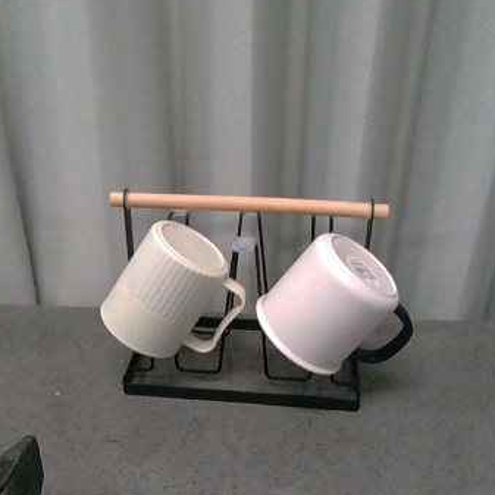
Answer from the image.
### How far forward must the end effector still travel before its fingertips come level with the cup near (174, 275)? [centimeters]
35.1 centimetres.

### Left of the end effector or right of it, where's the cup near (174, 275)?
Left.

